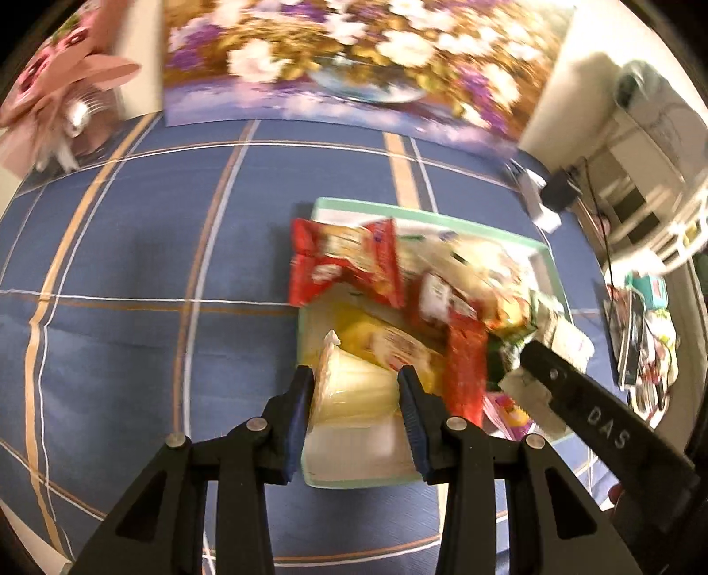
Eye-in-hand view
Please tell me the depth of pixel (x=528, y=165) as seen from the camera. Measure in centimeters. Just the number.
43.9
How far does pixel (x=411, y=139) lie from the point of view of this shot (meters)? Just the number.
0.363
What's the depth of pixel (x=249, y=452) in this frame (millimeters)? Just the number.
64
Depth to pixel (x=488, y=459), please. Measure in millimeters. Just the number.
60
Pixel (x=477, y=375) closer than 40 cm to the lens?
Yes
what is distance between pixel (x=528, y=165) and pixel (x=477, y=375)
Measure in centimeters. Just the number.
52.0
